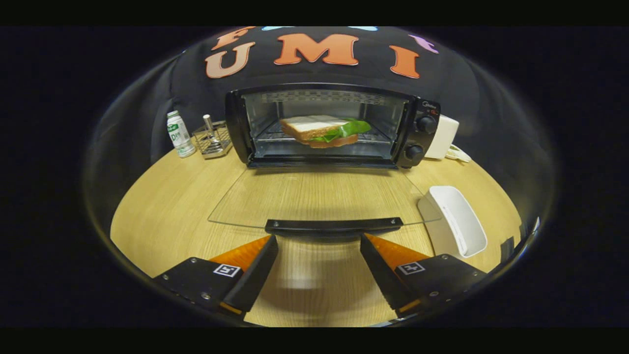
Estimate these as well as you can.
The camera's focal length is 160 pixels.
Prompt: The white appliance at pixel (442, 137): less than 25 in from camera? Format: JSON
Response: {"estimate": true}

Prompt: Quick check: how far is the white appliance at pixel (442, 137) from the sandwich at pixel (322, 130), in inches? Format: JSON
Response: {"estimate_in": 12.8}

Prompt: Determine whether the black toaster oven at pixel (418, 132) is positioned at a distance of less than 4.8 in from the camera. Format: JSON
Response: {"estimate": false}

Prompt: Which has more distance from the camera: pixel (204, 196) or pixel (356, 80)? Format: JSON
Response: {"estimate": "pixel (356, 80)"}

